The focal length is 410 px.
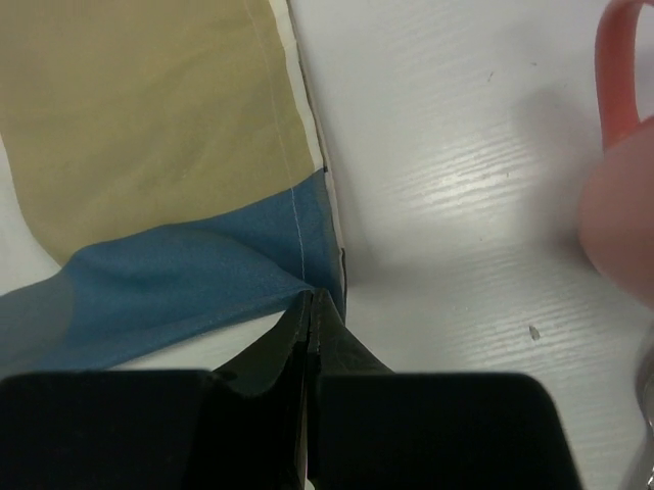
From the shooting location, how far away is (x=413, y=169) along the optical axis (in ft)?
0.658

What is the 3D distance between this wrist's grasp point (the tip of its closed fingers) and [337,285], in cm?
5.5

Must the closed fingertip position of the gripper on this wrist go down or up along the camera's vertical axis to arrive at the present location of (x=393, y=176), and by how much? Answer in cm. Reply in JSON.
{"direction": "up", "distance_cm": 5.5}

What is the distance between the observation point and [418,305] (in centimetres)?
20.1

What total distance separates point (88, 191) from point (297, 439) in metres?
0.232

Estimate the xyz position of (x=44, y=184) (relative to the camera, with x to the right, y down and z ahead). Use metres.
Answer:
(-0.171, -0.038, 0.241)

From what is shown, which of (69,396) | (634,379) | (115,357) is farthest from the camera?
(115,357)

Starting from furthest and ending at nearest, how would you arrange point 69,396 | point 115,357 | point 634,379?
point 115,357 > point 634,379 > point 69,396

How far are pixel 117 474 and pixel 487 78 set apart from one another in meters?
0.212

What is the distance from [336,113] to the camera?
0.208 m

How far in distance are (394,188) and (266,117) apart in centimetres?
7.5

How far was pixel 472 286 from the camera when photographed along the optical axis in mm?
196

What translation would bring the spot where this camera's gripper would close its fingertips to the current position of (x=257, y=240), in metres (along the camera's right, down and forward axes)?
(-0.032, -0.023, 0.057)

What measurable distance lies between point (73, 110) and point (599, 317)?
30.2 cm

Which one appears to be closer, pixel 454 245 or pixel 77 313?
pixel 454 245

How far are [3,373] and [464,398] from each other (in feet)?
1.015

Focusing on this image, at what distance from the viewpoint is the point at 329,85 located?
208mm

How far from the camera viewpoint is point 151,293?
8.60 inches

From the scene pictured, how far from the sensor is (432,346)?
0.659 ft

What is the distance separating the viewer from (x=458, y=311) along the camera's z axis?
0.198 meters

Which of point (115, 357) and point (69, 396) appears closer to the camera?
point (69, 396)

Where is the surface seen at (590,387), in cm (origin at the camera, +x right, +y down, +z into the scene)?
(12.2, 6.5, 18.7)

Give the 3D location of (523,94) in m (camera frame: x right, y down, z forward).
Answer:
(0.092, -0.073, 0.190)

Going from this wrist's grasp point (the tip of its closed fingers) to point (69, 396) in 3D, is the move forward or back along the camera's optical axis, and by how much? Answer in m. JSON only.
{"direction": "back", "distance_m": 0.116}

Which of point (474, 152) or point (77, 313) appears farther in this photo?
point (77, 313)

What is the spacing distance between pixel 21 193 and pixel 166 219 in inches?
4.08

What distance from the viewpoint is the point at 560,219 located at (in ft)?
0.613
